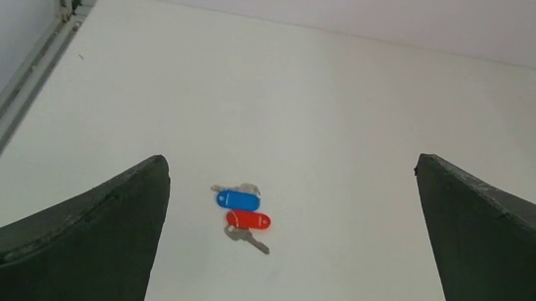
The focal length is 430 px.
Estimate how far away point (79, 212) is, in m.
0.092
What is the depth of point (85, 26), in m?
0.635
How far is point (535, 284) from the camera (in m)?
0.076
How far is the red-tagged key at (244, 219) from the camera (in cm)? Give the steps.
True size ≈ 4.7 cm
Edges: (226, 219), (269, 219)
Apparent size = 269 - 226 = 43 px
Depth = focal length · true size / apparent size = 430 · 4.7 / 43 = 47.0 cm
